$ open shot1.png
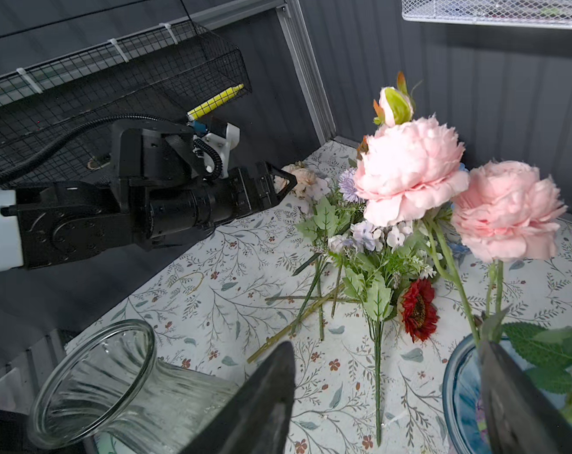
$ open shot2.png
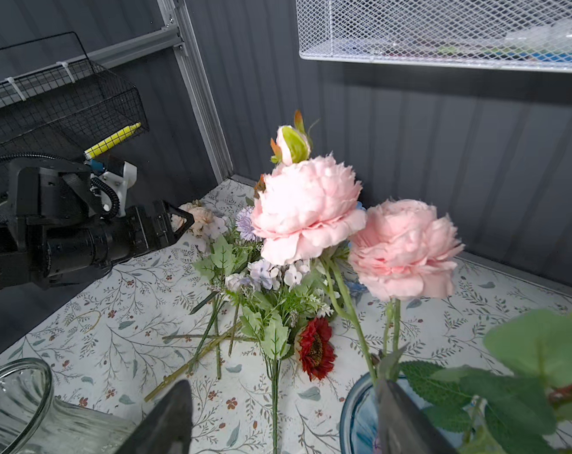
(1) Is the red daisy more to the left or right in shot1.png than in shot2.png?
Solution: right
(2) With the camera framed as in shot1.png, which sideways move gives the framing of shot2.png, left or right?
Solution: right
